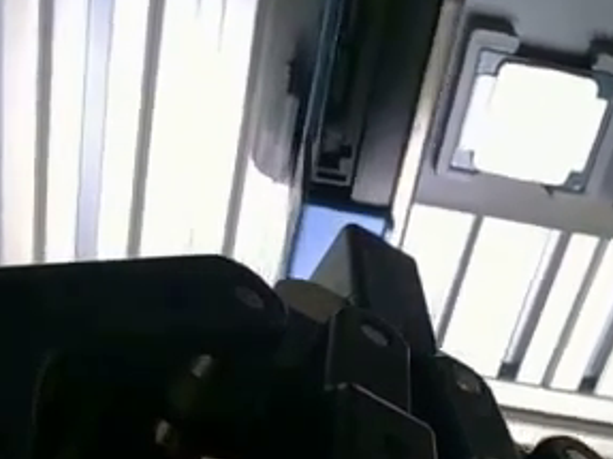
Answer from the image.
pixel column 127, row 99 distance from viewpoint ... 33.6 cm
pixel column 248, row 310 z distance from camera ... 10.7 cm
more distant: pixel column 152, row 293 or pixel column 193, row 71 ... pixel column 193, row 71
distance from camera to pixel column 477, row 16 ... 30.9 cm
